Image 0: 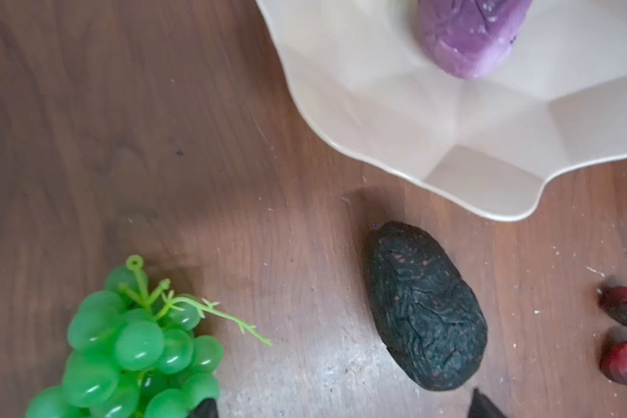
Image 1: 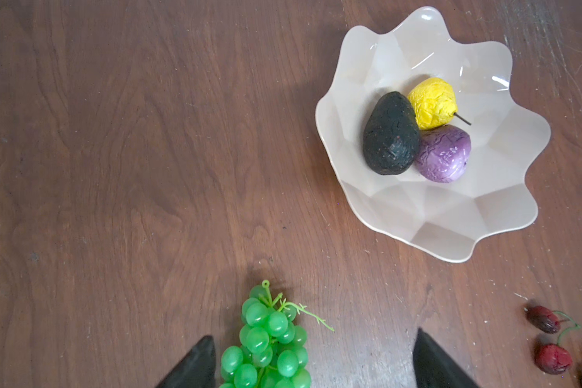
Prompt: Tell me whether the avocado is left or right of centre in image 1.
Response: Right.

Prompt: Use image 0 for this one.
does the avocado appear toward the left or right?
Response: Right.

